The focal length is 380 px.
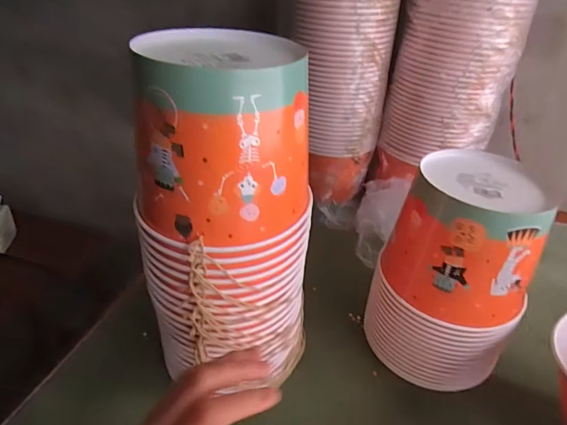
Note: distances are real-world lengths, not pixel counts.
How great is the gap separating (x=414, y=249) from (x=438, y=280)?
37mm

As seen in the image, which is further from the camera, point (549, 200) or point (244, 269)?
point (549, 200)

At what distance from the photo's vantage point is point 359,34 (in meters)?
0.543

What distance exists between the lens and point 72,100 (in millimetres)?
1165

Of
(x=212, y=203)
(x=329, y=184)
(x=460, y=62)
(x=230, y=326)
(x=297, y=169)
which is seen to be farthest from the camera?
(x=329, y=184)

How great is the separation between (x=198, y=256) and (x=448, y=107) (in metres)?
0.472

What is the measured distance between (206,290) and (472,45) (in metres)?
0.496

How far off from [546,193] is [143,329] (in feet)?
2.621

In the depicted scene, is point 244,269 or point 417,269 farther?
point 417,269

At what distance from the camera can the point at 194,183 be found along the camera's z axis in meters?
0.275

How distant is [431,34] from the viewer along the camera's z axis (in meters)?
0.548

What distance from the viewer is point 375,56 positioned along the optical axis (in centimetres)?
57.1

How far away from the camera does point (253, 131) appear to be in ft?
0.864

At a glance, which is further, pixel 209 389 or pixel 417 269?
pixel 417 269

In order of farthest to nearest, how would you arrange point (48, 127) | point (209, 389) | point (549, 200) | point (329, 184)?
1. point (48, 127)
2. point (549, 200)
3. point (329, 184)
4. point (209, 389)

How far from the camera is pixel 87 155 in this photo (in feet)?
4.055

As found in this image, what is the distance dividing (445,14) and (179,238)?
0.487 metres

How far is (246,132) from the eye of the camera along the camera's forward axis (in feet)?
0.859

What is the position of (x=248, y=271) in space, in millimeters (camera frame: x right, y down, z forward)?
(-30, 51, 322)

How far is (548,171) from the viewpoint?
754mm

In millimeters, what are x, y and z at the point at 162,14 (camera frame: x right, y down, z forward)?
(-274, -447, 863)

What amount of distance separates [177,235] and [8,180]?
1014 mm

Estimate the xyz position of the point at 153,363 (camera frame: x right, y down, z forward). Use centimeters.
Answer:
(-17.2, 20.0, 50.7)
